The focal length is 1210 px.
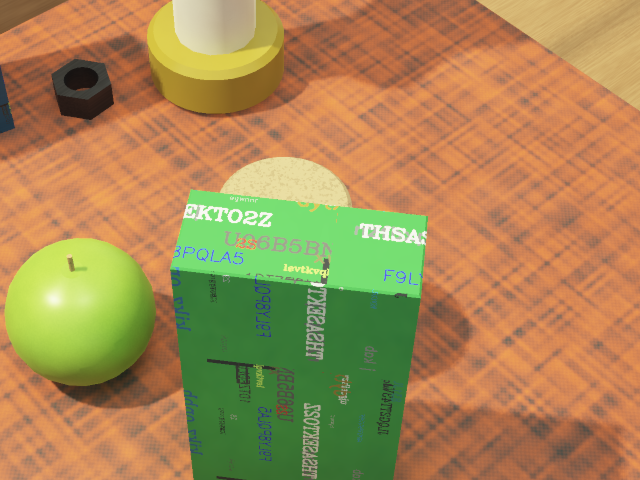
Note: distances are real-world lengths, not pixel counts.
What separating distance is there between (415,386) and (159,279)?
0.148 metres

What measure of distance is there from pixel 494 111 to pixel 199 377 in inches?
12.35

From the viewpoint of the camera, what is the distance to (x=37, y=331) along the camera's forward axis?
0.556 metres

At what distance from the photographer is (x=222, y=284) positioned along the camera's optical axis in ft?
1.456

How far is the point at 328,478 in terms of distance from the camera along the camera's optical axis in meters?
0.546

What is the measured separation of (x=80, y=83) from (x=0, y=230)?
0.117 meters

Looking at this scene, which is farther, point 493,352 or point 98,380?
point 493,352

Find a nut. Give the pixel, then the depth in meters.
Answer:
[80,79], 0.729 meters

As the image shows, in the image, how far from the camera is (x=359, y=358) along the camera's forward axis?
1.541ft

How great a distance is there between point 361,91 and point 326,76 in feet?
0.082

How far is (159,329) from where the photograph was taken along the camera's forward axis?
623 millimetres

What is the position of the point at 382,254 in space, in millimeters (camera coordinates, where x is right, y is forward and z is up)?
(23, 447, -5)

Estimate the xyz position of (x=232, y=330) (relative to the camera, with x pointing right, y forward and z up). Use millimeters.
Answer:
(-34, 466, -35)

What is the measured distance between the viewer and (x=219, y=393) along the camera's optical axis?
502 millimetres

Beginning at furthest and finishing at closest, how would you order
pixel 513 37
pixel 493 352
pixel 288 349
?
pixel 513 37 > pixel 493 352 > pixel 288 349

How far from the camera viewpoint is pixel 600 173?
27.63 inches

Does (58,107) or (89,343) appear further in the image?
(58,107)

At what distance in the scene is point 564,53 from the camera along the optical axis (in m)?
1.884
